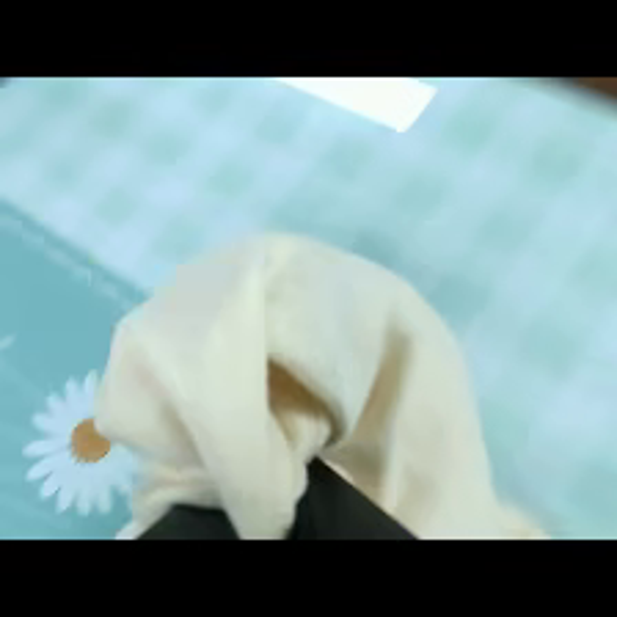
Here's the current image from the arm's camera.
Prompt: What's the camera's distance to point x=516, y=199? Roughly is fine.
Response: 525 millimetres

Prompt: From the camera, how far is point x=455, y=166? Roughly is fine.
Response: 552 millimetres

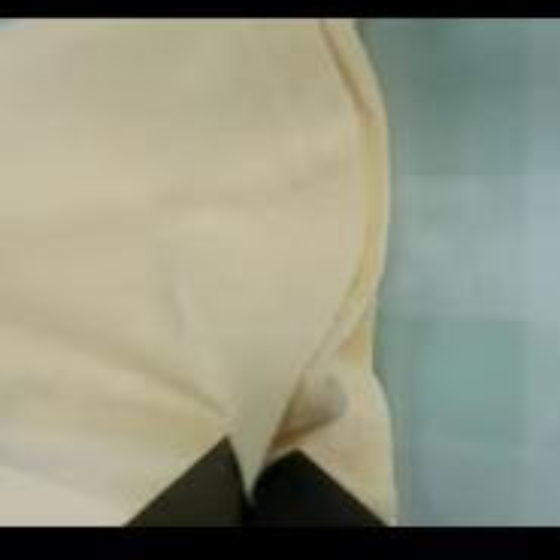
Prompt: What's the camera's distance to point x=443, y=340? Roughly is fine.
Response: 214 millimetres

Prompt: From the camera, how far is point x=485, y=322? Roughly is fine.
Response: 207 millimetres

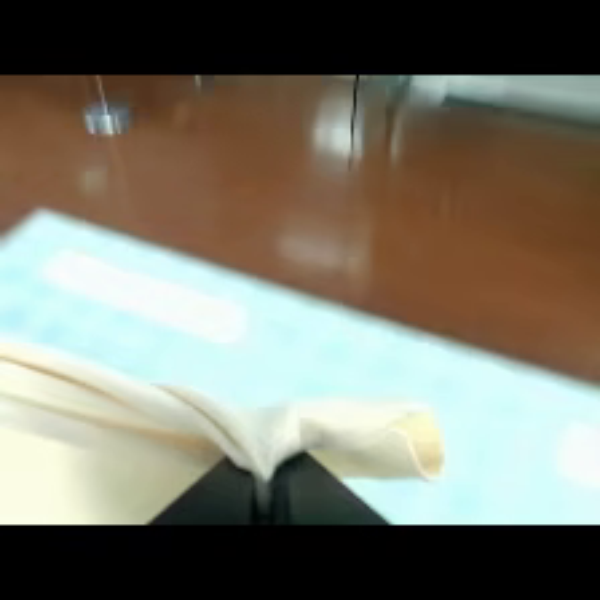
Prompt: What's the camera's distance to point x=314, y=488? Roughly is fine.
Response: 150 millimetres

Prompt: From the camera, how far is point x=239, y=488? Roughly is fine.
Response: 151 millimetres

